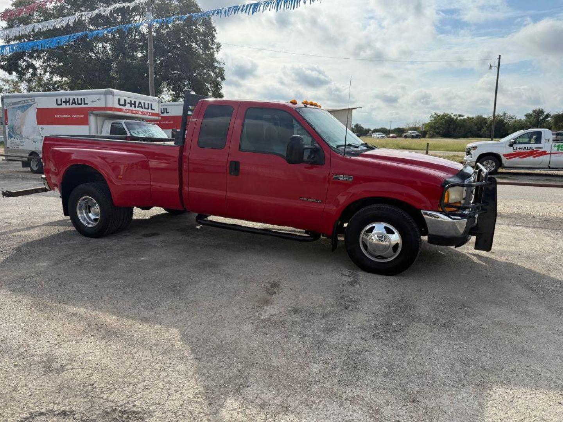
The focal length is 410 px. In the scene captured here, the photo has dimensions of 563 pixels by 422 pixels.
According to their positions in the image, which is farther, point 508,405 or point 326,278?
point 326,278

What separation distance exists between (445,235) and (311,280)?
1482mm

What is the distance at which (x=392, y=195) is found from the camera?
4391 mm

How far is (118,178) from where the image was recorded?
5.66 m

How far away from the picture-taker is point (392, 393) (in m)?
2.56

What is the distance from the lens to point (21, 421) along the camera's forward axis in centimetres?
225

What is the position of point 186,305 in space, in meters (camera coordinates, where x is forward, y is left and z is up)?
(3.77, 0.87, -0.87)

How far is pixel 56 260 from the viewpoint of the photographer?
4.96 m

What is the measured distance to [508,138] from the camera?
15.9 m

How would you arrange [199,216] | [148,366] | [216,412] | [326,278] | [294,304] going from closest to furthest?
[216,412] < [148,366] < [294,304] < [326,278] < [199,216]

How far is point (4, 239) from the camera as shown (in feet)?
18.9

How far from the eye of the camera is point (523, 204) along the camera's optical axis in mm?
9133

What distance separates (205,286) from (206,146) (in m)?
1.91

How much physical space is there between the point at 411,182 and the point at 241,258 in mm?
2229

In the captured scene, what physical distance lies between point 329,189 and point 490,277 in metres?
2.10

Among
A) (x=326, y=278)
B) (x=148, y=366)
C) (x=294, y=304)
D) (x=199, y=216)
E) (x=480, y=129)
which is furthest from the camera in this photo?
(x=480, y=129)

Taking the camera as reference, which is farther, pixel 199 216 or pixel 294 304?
pixel 199 216

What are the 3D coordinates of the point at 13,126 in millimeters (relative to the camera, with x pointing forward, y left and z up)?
(16234, 10612, 3362)

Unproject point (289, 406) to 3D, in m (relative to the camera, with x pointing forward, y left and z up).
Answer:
(2.42, -0.05, -1.15)

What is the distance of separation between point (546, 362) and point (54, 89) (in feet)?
120

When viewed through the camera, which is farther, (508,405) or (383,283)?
(383,283)

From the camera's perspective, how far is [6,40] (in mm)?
18469

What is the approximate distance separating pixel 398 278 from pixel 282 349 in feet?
6.51
